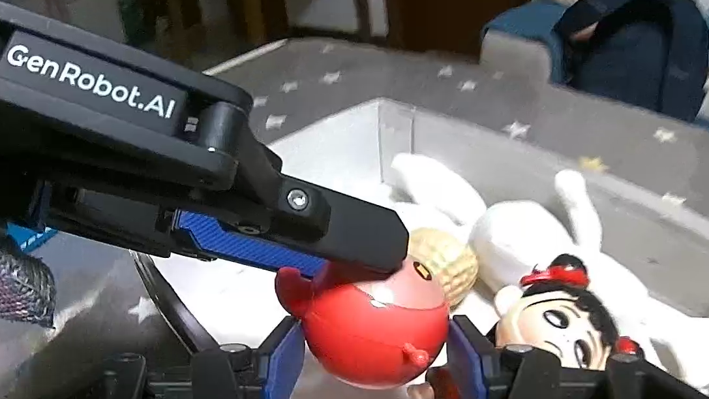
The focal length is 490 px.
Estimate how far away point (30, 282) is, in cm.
9.1
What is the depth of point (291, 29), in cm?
290.8
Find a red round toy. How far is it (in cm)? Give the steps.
Location: (376, 333)
Endpoints: (360, 273), (369, 387)
Apparent span = √((369 - 360)² + (387 - 273)²) = 114 px
Physical span ≈ 3.3 cm
Depth = focal length × physical span / apparent span = 490 × 3.3 / 114 = 14.2 cm
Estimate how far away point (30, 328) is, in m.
0.269
